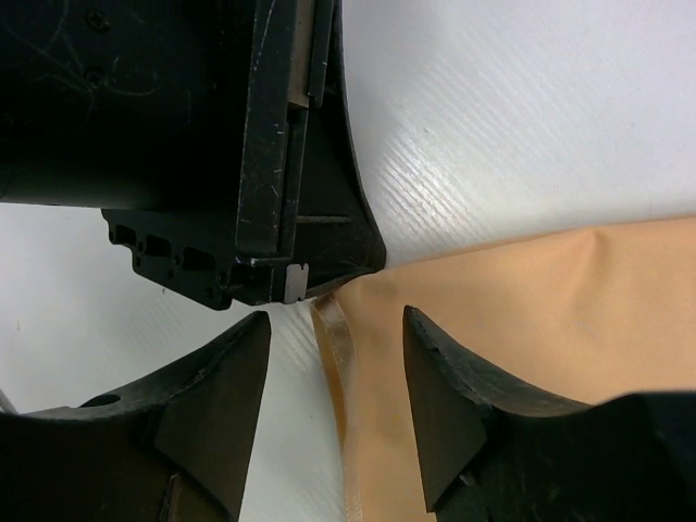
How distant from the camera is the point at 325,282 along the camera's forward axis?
150 millimetres

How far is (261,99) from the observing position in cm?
8.9

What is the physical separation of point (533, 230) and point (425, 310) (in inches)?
2.29

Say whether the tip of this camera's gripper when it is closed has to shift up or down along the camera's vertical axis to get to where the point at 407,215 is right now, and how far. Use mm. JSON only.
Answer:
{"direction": "up", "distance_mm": 41}

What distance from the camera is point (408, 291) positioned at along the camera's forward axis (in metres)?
0.193

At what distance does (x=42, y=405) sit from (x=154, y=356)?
7.0cm

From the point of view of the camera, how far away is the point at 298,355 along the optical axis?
201 mm

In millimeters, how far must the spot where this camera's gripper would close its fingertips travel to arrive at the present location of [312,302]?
49

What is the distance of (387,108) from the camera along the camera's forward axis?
19.4 cm

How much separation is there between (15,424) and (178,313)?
178mm

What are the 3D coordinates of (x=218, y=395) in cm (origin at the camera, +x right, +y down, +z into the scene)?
(-2.7, 2.7, 8.7)

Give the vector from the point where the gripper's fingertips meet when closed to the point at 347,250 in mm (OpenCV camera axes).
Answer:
(4, -24, 15)

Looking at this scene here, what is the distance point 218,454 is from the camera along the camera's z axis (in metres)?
0.086

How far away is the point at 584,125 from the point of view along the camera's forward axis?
0.597 feet

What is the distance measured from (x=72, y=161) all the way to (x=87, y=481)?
56 mm

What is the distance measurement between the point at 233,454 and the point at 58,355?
0.569ft

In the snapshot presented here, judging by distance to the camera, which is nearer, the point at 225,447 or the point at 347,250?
the point at 225,447

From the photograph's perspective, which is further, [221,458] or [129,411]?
[221,458]

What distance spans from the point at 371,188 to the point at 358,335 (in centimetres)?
6.7

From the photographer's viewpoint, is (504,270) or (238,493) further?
(504,270)

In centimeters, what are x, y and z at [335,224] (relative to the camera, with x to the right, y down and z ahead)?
(-0.5, -1.4, 15.4)

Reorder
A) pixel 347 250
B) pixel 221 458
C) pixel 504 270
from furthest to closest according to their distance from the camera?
pixel 504 270 → pixel 347 250 → pixel 221 458

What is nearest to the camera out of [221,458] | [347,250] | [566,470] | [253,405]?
[566,470]

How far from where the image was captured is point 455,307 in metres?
0.191

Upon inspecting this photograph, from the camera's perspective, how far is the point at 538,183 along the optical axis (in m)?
0.185

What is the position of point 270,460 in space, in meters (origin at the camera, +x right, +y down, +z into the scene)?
(-0.038, 0.094, 0.204)

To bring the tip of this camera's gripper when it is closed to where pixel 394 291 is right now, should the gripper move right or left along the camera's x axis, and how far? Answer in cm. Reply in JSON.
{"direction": "right", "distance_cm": 2.5}
